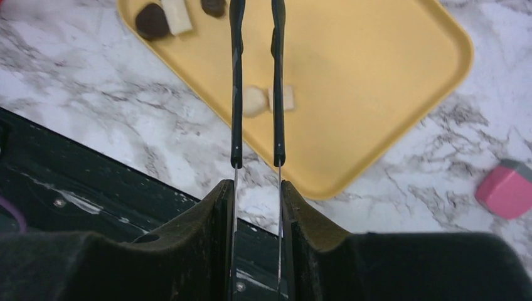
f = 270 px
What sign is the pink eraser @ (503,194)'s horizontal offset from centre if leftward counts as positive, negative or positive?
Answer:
negative
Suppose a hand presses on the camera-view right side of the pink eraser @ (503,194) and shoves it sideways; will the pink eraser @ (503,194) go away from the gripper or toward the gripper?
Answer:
toward the gripper
